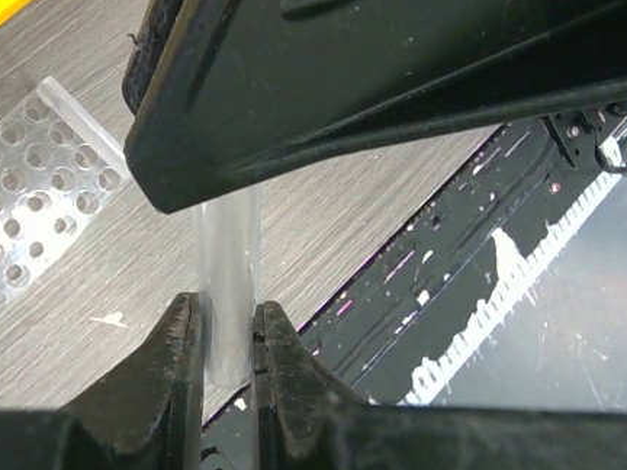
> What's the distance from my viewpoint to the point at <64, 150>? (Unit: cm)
37
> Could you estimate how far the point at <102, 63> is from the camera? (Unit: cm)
39
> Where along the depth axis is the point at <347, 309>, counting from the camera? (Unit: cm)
49
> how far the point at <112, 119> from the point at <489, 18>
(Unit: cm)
34
